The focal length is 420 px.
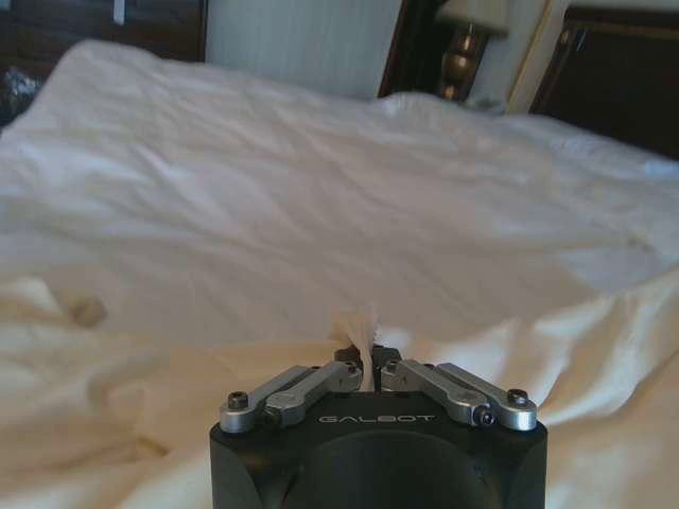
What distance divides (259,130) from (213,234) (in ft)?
1.48

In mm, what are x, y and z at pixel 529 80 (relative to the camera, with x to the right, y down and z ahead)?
(1040, -996, 2294)

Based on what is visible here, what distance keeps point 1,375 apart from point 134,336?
0.10 meters

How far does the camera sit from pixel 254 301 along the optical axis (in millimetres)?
371

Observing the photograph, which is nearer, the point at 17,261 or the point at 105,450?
the point at 105,450

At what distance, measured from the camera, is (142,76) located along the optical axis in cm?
105.5

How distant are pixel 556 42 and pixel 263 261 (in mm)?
2291

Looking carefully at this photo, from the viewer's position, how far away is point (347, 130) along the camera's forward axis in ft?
3.58

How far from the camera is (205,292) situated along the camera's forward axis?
0.36m

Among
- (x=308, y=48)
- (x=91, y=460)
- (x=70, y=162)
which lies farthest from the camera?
(x=308, y=48)

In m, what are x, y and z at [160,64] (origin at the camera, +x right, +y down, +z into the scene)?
(-0.557, -0.604, 1.277)

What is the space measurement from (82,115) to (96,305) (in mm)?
537

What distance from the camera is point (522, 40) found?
2.34 metres

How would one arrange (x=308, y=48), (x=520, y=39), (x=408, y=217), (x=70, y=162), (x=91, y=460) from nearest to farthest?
(x=91, y=460)
(x=70, y=162)
(x=408, y=217)
(x=520, y=39)
(x=308, y=48)

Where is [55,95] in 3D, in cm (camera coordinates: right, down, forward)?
(-53.5, -30.7, 77.4)

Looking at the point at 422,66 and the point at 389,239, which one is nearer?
the point at 389,239

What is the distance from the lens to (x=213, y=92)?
1109 millimetres

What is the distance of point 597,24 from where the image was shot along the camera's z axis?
1896 millimetres

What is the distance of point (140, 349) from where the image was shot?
9.28 inches

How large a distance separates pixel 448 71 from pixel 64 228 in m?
2.52

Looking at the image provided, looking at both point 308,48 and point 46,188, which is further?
point 308,48

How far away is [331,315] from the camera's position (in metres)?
0.38

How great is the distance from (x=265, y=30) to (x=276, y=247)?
3230 millimetres
